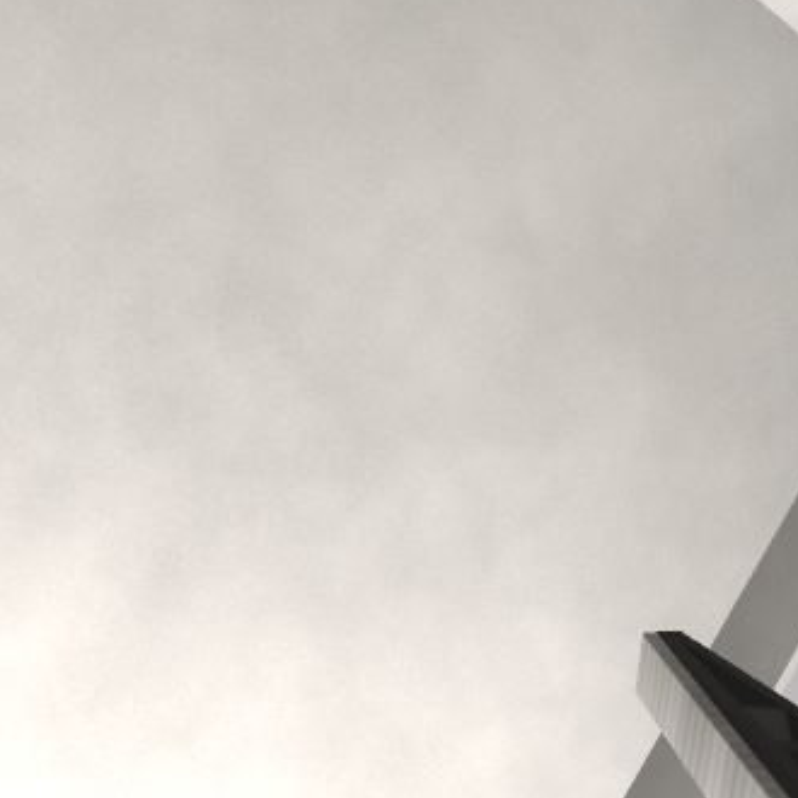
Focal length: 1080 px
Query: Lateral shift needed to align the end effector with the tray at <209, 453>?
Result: 9 mm left
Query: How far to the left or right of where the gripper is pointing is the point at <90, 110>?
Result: 32 mm left
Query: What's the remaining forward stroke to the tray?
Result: About 109 mm
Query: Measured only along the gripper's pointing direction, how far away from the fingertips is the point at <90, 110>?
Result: About 118 mm
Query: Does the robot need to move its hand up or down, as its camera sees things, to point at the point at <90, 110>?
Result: Up
